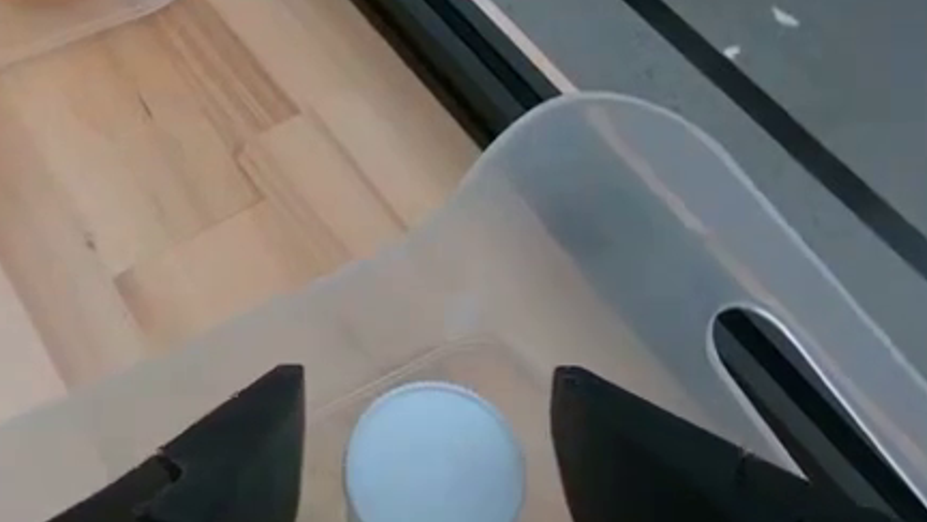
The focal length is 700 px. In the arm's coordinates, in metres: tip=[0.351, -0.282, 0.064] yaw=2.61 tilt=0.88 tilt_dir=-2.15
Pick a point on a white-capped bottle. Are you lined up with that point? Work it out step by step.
White-capped bottle: at (434, 473)
Spot straight below the gripper: (441, 390)
Offset right in the image: about -0.002 m
Offset up in the image: about -0.014 m
Image right, in the arm's axes = (cos(yaw), sin(yaw)) = (cos(2.61), sin(2.61)) = (-0.862, 0.507)
Image up, in the arm's axes = (-sin(yaw), cos(yaw)) = (-0.507, -0.862)
Move = offset right * image right + offset up * image up = -0.002 * (-0.862, 0.507) + (-0.014) * (-0.507, -0.862) = (0.009, 0.011) m
New position = tip + move = (0.351, -0.282) + (0.009, 0.011) = (0.360, -0.271) m
Distance to move = sqrt(0.009^2 + 0.011^2) = 0.014 m
Lined up (within 0.02 m)? 0.014 < 0.02, so yes
